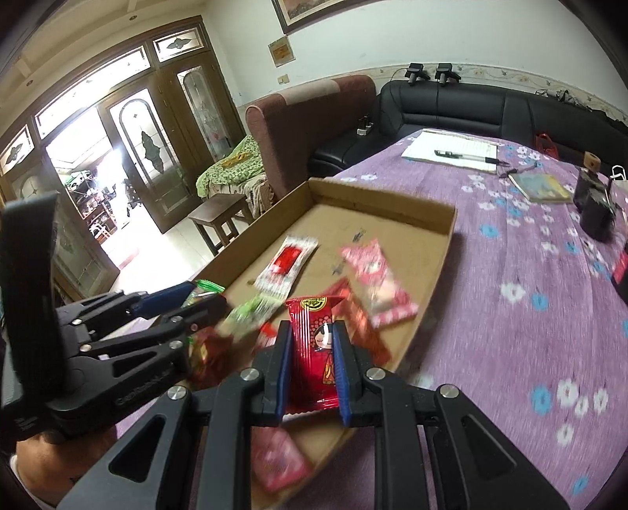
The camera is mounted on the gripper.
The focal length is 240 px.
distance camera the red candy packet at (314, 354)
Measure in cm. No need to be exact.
around 10 cm
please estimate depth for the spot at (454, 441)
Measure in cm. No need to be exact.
around 4 cm
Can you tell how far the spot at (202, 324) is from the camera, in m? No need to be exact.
around 0.14 m
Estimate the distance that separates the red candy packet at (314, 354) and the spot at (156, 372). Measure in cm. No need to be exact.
around 8 cm
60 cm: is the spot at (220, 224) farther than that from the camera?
yes
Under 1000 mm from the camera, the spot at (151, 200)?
no
